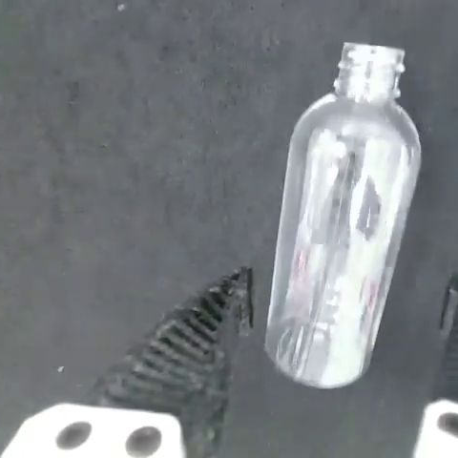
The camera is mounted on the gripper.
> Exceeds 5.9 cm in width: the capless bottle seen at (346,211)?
no
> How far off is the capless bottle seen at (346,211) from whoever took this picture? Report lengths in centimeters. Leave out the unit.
13.8
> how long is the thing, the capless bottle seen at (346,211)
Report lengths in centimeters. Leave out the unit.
11.6
